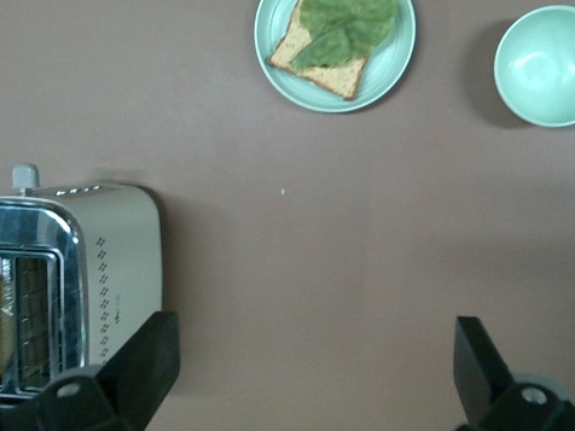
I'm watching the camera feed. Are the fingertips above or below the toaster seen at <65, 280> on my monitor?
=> The fingertips appear below the toaster seen at <65, 280> in the camera image.
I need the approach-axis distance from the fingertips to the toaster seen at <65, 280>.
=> The toaster seen at <65, 280> lies ahead of the gripper tips, along the gripper axis, by 28.5 cm.
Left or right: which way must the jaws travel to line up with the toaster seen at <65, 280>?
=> With the gripper as reference, the toaster seen at <65, 280> sits to the left.
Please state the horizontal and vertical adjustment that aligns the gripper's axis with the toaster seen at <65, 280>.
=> The in-plane displacement from the gripper axis to the toaster seen at <65, 280> amounts to 26.6 cm to the left and 7.7 cm down.
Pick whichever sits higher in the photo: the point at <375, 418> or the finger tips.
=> The finger tips are higher in the photo.
